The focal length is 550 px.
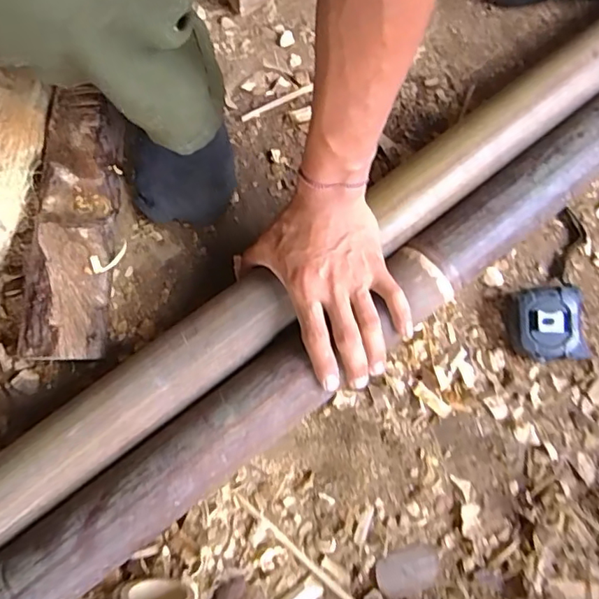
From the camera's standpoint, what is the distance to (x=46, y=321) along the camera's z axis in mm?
465

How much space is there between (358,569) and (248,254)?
0.29m

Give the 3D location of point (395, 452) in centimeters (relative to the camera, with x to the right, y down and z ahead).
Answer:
(8.6, 13.4, 51.3)

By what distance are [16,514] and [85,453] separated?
0.07 m

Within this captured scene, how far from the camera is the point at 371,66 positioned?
337 mm

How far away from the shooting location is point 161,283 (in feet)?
1.75

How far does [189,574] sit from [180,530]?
1.33 inches

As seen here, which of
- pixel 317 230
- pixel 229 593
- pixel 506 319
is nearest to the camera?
pixel 317 230

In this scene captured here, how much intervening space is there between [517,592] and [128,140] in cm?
53.3

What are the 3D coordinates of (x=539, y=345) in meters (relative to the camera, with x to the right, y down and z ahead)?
(0.216, 0.038, 0.503)

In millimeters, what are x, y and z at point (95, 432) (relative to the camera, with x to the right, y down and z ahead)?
(-162, 102, 444)

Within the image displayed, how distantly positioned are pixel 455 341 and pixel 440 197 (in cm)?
13.8

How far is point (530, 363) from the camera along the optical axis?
1.718 feet

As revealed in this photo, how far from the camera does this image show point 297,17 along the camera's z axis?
22.78 inches

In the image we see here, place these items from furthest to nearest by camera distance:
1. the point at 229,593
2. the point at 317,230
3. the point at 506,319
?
1. the point at 506,319
2. the point at 229,593
3. the point at 317,230

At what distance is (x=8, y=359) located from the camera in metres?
0.51

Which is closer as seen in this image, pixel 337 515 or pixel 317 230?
pixel 317 230

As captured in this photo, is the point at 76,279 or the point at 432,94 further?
the point at 432,94

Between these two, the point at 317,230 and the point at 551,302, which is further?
the point at 551,302

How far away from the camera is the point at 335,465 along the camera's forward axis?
51.1 cm

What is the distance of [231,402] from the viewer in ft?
1.48

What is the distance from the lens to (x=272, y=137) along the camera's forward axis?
1.847ft

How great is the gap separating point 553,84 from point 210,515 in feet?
1.63
